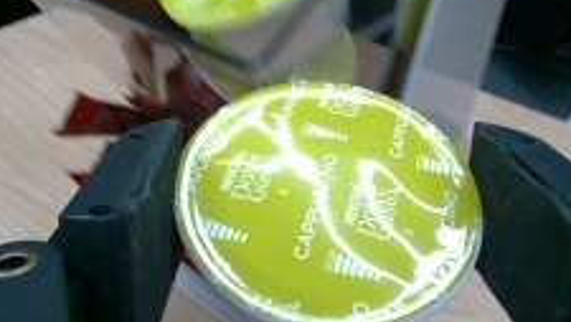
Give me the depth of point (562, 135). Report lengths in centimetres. 45.4
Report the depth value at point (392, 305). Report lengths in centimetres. 8.3
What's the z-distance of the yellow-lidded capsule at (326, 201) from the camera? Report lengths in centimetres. 9.3
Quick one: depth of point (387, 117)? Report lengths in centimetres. 10.3
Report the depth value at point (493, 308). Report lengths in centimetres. 32.2
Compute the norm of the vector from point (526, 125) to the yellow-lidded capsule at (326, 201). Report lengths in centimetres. 42.0
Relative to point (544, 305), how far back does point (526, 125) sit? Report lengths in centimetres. 38.4
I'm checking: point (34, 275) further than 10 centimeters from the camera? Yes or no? No.
